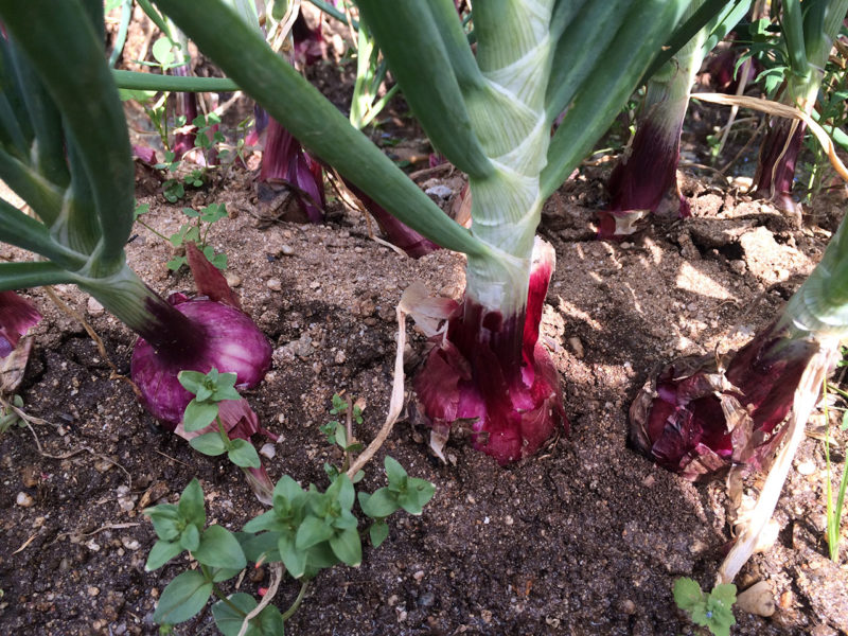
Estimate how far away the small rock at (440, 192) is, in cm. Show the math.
Opposite edges: (424, 190), (451, 194)
Physical size ≈ 1.9 cm
Size in the image = √((451 − 424)² + (194 − 190)²) = 27 px
Focal length ≈ 660 px
Distance = focal length × physical size / size in the image = 660 × 1.9 / 27 = 46.4 cm
